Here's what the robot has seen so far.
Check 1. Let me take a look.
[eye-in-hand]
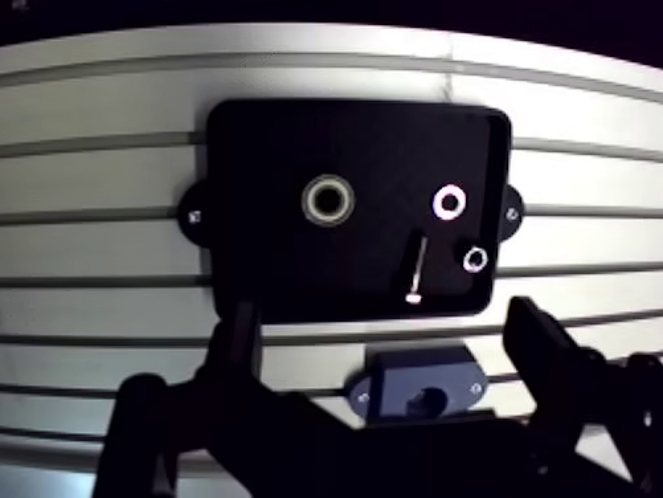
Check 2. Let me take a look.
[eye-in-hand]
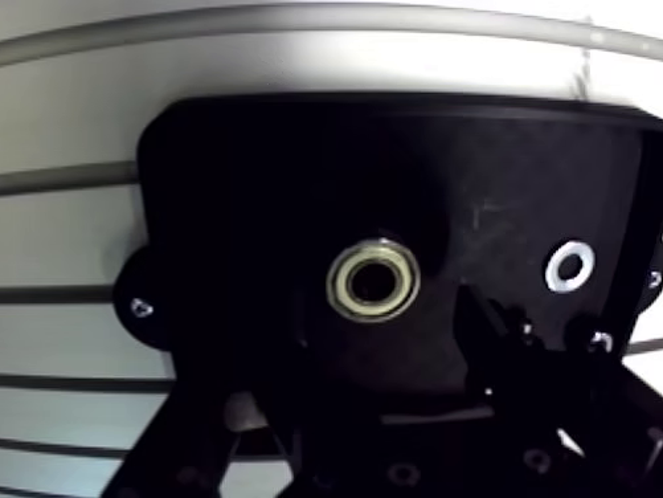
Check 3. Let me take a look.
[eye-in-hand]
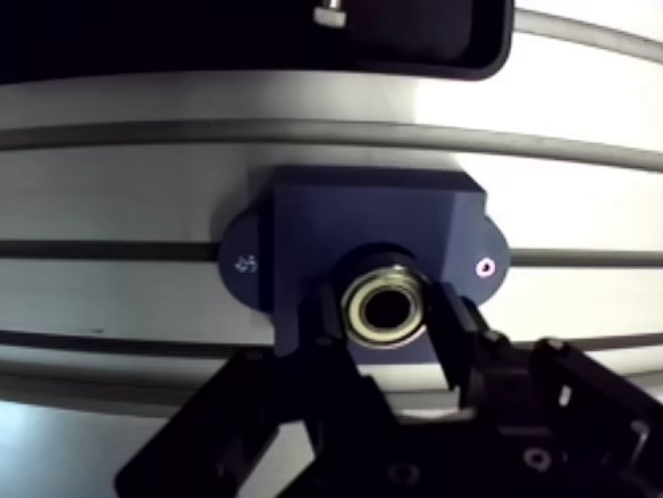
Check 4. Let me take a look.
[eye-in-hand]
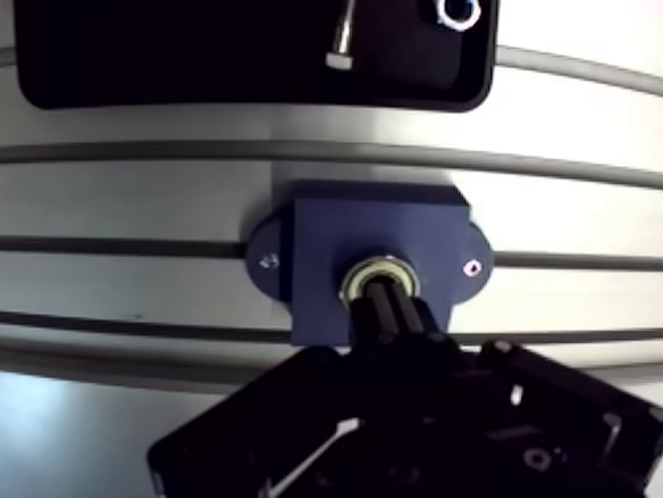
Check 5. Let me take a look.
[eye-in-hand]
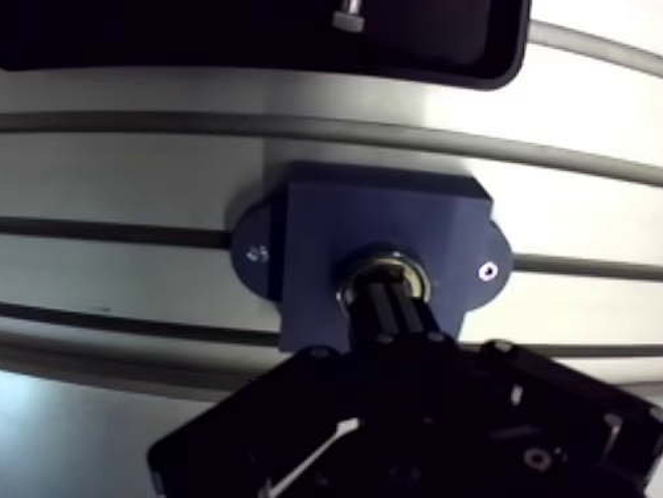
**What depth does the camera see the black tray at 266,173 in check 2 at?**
roughly 167 millimeters

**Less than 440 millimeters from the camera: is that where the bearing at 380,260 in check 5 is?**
yep

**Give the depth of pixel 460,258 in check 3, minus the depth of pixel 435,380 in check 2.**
-31 millimeters

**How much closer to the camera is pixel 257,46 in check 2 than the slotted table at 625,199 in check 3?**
52 millimeters

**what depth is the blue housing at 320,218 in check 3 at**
roughly 173 millimeters

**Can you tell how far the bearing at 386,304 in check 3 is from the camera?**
roughly 176 millimeters

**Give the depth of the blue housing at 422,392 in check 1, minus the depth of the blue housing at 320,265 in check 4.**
183 millimeters

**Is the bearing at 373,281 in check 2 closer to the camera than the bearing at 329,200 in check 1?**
yep

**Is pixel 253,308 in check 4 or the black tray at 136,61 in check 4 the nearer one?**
the black tray at 136,61 in check 4

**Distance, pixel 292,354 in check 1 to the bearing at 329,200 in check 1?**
roughly 123 millimeters

